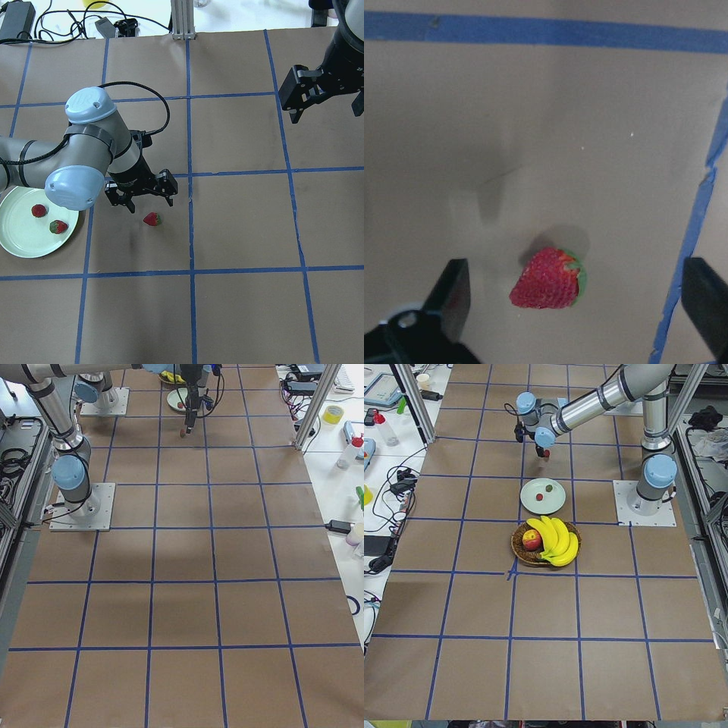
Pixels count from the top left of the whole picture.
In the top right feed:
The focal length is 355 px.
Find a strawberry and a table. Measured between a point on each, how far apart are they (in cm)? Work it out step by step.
Strawberry: pixel (550, 278), depth ~ 16.9 cm
Table: pixel (415, 151), depth ~ 15.1 cm
Offset across the image ~ 8.2 cm
Depth offset = 16.9 - 15.1 = 1.8 cm
Total distance = sqrt(offset across the image**2 + depth offset**2) = sqrt(8.2**2 + 1.8**2) = 8.4 cm
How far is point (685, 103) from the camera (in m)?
0.17
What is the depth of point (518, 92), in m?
0.15
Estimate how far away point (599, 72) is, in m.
0.15
